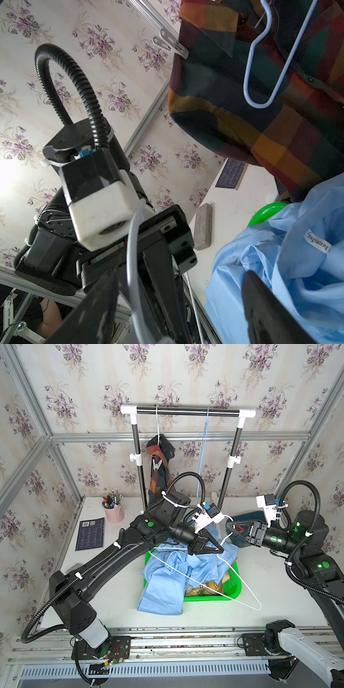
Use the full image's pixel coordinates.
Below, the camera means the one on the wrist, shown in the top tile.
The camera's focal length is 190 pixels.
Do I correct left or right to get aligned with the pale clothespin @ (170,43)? That's left.
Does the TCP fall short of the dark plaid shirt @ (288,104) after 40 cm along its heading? no
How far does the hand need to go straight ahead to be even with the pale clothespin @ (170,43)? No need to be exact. Roughly 0.27 m ahead of the tips.
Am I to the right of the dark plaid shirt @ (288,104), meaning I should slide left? no
